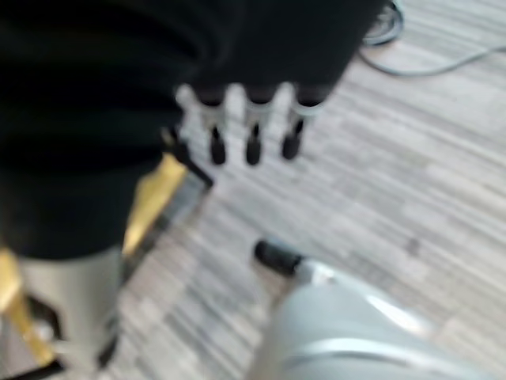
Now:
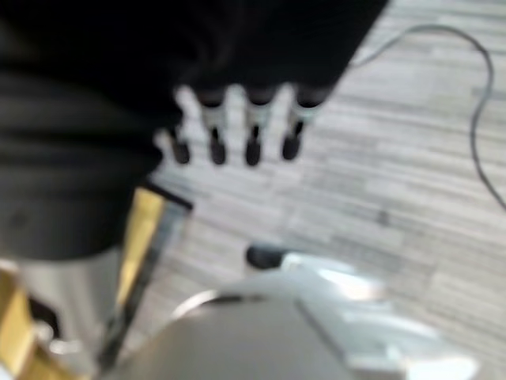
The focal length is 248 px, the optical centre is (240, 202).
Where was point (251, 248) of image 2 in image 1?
[262, 242]
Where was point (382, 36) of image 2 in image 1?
[464, 48]
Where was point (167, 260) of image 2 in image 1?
[175, 230]
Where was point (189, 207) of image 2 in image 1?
[209, 184]
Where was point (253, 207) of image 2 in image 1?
[275, 200]
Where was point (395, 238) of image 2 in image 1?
[420, 272]
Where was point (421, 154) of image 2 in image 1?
[474, 190]
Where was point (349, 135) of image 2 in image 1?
[399, 149]
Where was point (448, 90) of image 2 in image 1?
out of view
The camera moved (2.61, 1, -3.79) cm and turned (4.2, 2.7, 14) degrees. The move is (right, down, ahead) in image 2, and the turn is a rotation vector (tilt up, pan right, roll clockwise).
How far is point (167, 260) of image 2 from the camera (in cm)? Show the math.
Match in image 1: (175, 230)
Lens distortion: small
Without the rotation = (175, 230) rotated by (-4.2, -2.7, -14) degrees = (173, 266)
Parallax in x = 173 - 167 = 6 px, too small to triangulate
Depth by eye ~ 69.3 cm
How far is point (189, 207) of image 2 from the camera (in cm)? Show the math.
Match in image 1: (209, 184)
Lens distortion: small
Without the rotation = (209, 184) rotated by (-4.2, -2.7, -14) degrees = (196, 211)
Parallax in x = 196 - 189 = 7 px, too small to triangulate
Depth by eye ~ 69.9 cm
